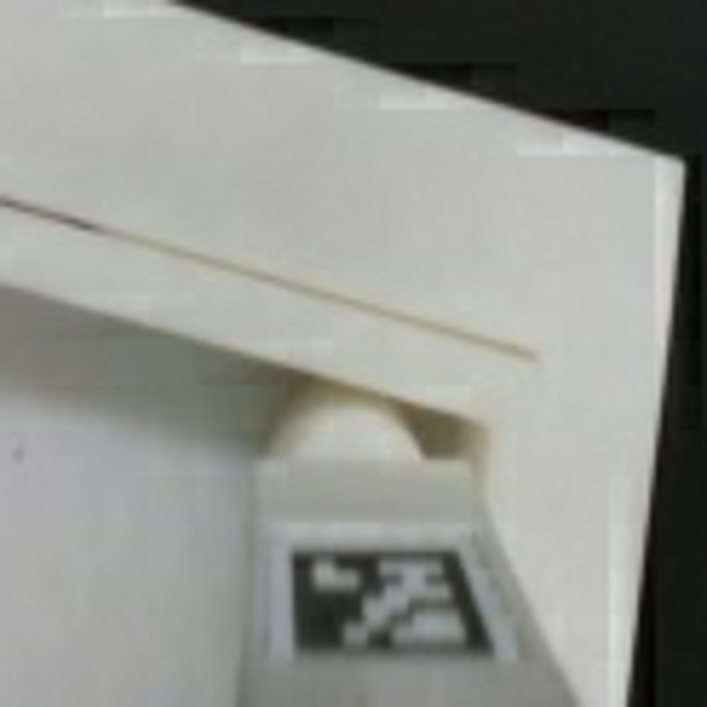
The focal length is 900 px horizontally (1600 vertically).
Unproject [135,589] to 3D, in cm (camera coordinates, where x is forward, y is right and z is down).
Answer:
(16.3, -3.9, 2.4)

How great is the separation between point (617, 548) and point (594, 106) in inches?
1.92

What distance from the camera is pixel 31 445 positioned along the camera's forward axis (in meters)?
0.159

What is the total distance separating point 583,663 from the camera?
0.144 meters

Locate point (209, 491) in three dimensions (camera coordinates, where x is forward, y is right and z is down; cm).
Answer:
(16.3, -2.6, 1.4)

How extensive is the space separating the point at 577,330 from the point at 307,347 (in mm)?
42

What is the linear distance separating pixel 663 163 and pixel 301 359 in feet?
0.191

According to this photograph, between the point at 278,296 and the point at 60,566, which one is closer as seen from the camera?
the point at 278,296

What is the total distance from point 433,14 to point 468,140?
0.031 metres

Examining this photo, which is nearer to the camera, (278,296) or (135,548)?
(278,296)

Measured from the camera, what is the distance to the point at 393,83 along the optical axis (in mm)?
135

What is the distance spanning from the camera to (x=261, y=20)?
16.0 centimetres

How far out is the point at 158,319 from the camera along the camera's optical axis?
134 mm

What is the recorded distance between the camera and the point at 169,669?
0.165 meters

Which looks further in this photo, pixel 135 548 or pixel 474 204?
pixel 135 548

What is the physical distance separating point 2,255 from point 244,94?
0.037 m

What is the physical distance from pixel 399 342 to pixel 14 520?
0.072 meters

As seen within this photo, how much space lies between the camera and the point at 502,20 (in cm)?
16.4

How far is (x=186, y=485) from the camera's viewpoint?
16.2 centimetres

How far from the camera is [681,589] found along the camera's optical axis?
17.5 centimetres

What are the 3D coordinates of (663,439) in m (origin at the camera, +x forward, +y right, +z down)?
(0.173, 0.059, 0.009)
